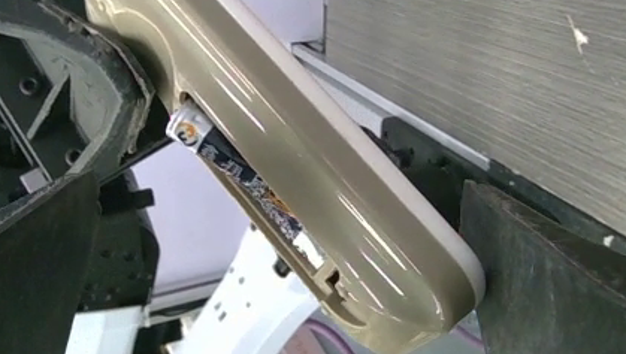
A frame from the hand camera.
Query: which is deeper the surface at (166, 57) or the surface at (559, 150)
Answer in a sentence.
Result: Depth comparison of the surface at (166, 57) and the surface at (559, 150): the farther is the surface at (559, 150).
Query: Please tell me the depth of the surface at (526, 197) as seen from the camera. Answer in a sentence.
Result: The surface at (526, 197) sits 16.8 in from the camera.
Query: What's the depth of the surface at (404, 67) in this frame? Answer in a sentence.
Result: The camera sees the surface at (404, 67) at a depth of 20.9 in.
